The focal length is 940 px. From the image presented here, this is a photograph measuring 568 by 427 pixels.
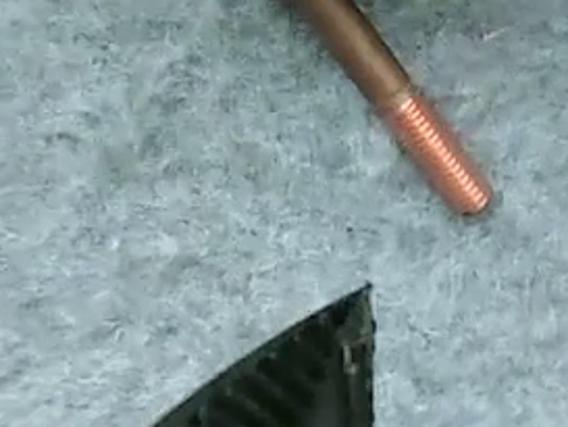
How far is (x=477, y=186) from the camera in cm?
18.5

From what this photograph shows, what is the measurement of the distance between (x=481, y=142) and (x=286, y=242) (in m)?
0.047

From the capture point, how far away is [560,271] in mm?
193

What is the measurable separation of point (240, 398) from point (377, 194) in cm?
9.0

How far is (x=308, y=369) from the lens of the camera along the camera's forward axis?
11.8 cm

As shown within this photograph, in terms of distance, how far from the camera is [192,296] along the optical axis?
20.8 centimetres

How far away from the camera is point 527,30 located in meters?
0.181

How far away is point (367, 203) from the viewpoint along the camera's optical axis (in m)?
0.196

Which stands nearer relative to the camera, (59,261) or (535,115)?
(535,115)

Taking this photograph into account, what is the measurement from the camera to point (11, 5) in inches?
7.83

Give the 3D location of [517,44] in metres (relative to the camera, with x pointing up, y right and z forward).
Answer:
(0.034, 0.046, 0.182)

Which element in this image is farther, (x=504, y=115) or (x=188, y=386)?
(x=188, y=386)

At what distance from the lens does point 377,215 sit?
0.644 ft

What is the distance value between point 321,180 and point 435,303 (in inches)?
1.42

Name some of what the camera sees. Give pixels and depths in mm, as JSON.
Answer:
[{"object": "bolt", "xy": [358, 78], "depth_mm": 182}]

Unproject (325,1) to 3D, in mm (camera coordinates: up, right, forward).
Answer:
(40, 8, 177)

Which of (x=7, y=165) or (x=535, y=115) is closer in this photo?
(x=535, y=115)

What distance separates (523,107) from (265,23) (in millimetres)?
55
